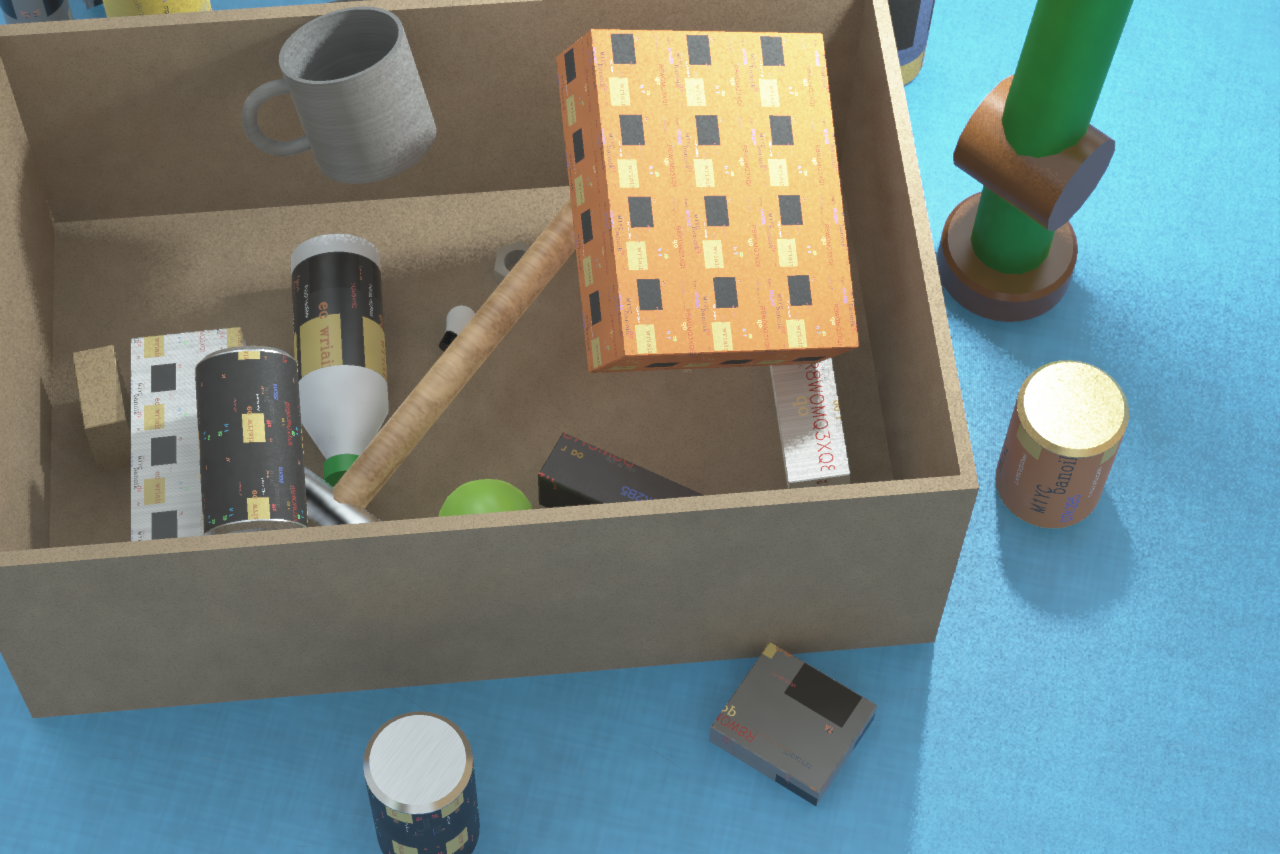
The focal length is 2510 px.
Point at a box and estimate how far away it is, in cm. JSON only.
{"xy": [104, 406], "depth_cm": 169.2}
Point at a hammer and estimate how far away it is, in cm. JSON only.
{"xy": [441, 381], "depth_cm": 168.8}
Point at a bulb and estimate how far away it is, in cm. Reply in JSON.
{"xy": [455, 324], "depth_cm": 178.0}
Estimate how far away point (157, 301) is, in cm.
180.7
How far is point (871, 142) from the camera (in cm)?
172.9
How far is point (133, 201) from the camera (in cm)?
182.6
